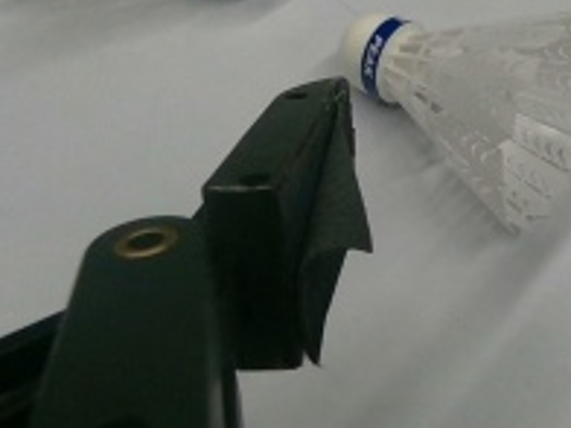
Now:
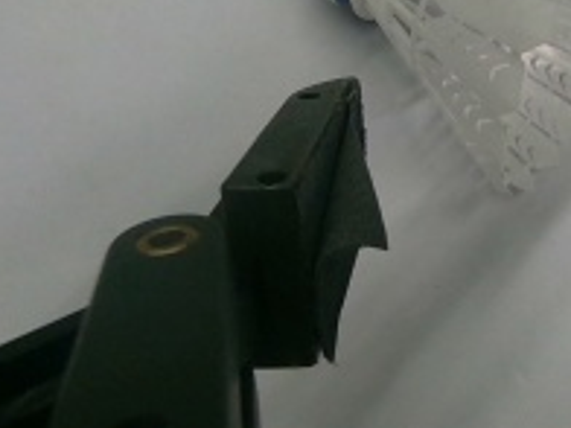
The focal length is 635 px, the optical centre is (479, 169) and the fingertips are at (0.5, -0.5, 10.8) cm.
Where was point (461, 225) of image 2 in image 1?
[470, 263]
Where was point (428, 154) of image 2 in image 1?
[439, 208]
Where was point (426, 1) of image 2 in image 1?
[438, 79]
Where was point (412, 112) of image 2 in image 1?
[426, 174]
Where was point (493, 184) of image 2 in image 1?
[496, 225]
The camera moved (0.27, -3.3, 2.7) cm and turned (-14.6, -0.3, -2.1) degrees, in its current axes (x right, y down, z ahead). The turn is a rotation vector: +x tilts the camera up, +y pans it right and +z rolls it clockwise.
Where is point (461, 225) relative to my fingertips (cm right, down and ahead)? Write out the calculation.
In image 1: (470, 263)
Lens distortion: small
With the camera's turn undone = (470, 263) rotated by (14.6, 0.3, 2.1) degrees = (473, 100)
Parallax in y = 100 - 225 = -125 px
Pixels from centre = 100 - 169 = -69 px
Depth = (focal length · move down - pixels from centre · move ahead) / parallax = (635 · (-3.3) - (-69) · 2.7) / (-125) = (-2095.5 - (-186.3)) / (-125) = -1909.2 / (-125) = 15.3 cm
Right of the camera = (x - centre x) · depth / focal length = (461 - 479) · 15.3 / 635 = -0.4 cm
Down from the camera = (y - centre y) · depth / focal length = (225 - 169) · 15.3 / 635 = 1.3 cm
From the fingertips = (right, down, depth) - fingertips = (-0.4, 1.3, 15.3) - (0.5, -0.5, 10.8) = (-0.9, 1.8, 4.5) cm
Would the fingertips close on that exact spot? no
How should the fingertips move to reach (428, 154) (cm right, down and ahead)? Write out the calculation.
In image 1: (439, 208)
Lens distortion: small
With the camera's turn undone = (439, 208) rotated by (14.6, 0.3, 2.1) degrees = (443, 43)
Parallax in y = 43 - 154 = -111 px
Pixels from centre = 43 - 169 = -126 px
Depth = (focal length · move down - pixels from centre · move ahead) / parallax = (635 · (-3.3) - (-126) · 2.7) / (-111) = (-2095.5 - (-340.2)) / (-111) = -1755.3 / (-111) = 15.8 cm
Right of the camera = (x - centre x) · depth / focal length = (428 - 479) · 15.8 / 635 = -1.3 cm
Down from the camera = (y - centre y) · depth / focal length = (154 - 169) · 15.8 / 635 = -0.4 cm
From the fingertips = (right, down, depth) - fingertips = (-1.3, -0.4, 15.8) - (0.5, -0.5, 10.8) = (-1.8, 0.1, 5.0) cm
Would the fingertips close on that exact spot? no
